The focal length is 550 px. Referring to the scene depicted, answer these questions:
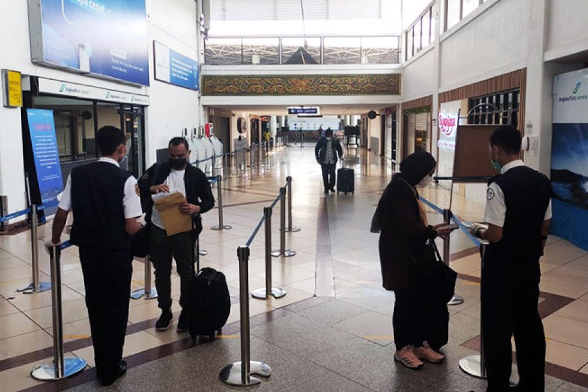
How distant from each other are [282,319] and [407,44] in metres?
18.6

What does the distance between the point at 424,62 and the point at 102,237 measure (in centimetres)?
1568

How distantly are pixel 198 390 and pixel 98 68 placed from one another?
10.3 m

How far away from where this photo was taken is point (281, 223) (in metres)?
7.09

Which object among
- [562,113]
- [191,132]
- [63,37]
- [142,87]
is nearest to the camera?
[562,113]

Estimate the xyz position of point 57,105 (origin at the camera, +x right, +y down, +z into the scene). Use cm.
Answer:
(-470, -179, 1099)

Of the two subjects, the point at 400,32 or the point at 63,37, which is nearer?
the point at 63,37

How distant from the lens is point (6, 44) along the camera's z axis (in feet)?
29.6

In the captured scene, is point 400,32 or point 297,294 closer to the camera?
point 297,294

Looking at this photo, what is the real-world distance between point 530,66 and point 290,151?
106 ft

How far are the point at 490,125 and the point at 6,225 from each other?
7874 millimetres

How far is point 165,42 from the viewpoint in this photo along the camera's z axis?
1771cm

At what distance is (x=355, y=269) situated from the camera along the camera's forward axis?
6.64 meters

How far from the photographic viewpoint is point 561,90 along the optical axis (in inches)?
319

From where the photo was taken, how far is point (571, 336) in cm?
436

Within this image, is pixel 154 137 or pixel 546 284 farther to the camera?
pixel 154 137

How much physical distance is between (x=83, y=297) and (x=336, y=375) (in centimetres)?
307

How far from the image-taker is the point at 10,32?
30.0 ft

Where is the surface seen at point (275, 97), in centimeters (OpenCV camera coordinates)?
(-75, -398, 2213)

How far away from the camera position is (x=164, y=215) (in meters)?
4.36

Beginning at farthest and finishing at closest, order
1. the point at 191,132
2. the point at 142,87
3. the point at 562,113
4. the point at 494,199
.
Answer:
the point at 191,132 > the point at 142,87 > the point at 562,113 > the point at 494,199

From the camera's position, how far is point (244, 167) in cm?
2259

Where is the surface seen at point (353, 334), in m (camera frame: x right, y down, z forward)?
(0.49, 1.14, 4.44)
